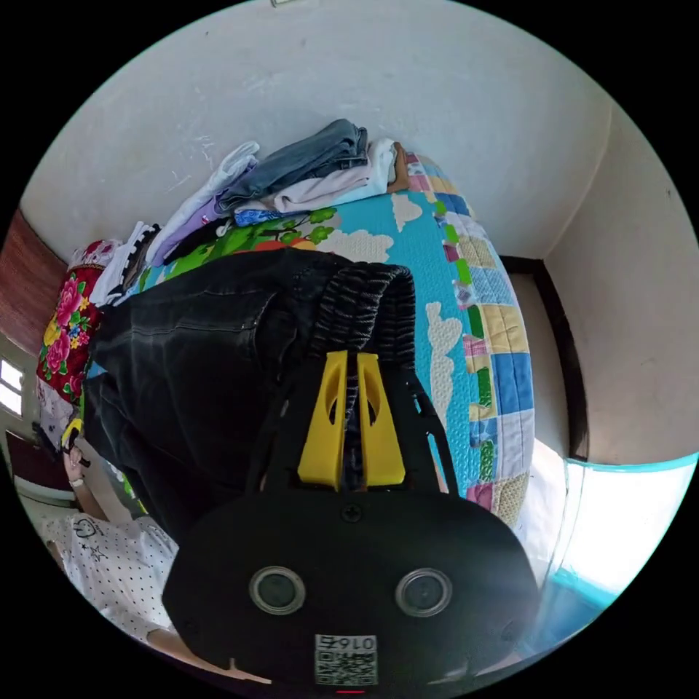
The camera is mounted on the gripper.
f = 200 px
Q1. Depth of the spot at (492, 491) from the viewer (m)?
A1. 0.167

Q2. So which is further, the spot at (472, 465) or the spot at (180, 253)?
A2. spot at (180, 253)

Q3. Depth reading at the spot at (502, 480) (m)?
A3. 0.170

Q4. Which of the spot at (310, 427) and the spot at (516, 387) is at the greater distance from the camera?
A4. spot at (516, 387)

Q5. Depth of the spot at (516, 230) from the viewer (m)?
A5. 0.675

